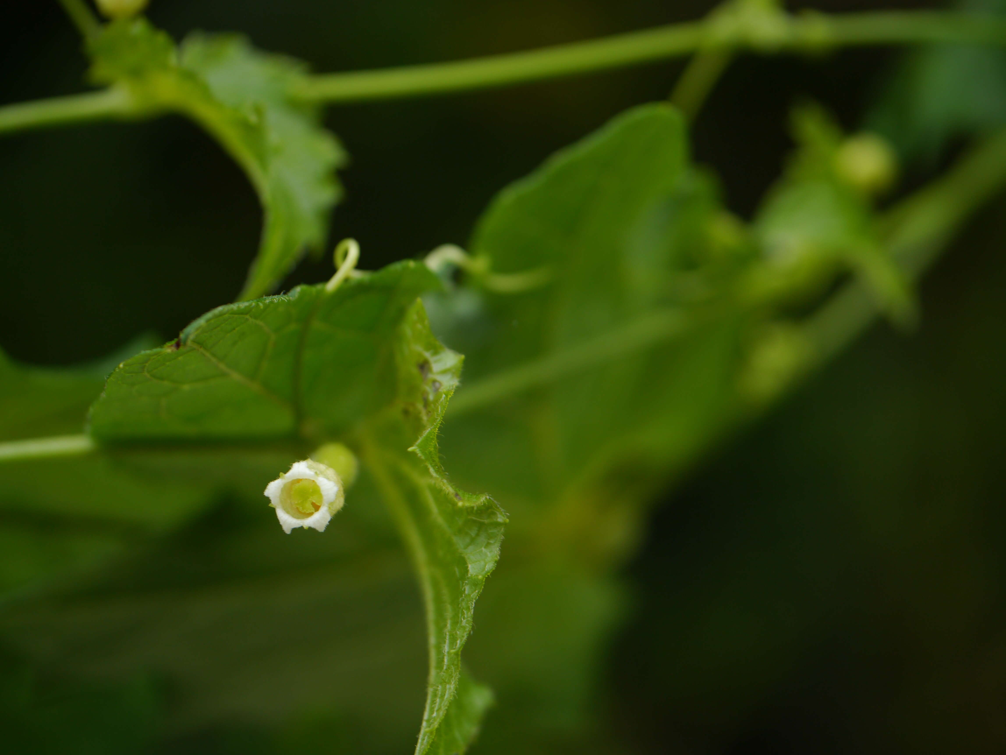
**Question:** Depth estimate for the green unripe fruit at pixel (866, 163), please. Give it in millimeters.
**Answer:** Along the camera's viewing axis, the green unripe fruit at pixel (866, 163) is 188 mm out.

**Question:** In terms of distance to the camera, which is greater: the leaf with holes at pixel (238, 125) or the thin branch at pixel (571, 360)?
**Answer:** In terms of distance to the camera, between the leaf with holes at pixel (238, 125) and the thin branch at pixel (571, 360) the larger belongs to the thin branch.

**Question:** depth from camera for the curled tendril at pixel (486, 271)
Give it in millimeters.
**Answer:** The curled tendril at pixel (486, 271) sits 150 mm from the camera.

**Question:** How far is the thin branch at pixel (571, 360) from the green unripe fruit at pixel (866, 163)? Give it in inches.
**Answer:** Taking depth into account, the thin branch at pixel (571, 360) and the green unripe fruit at pixel (866, 163) are 2 in apart.

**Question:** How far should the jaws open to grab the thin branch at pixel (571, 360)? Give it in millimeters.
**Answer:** Side to side, the width of the thin branch at pixel (571, 360) is about 3 mm.

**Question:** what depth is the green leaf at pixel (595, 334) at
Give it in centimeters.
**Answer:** The green leaf at pixel (595, 334) has a depth from the camera of 17 cm.

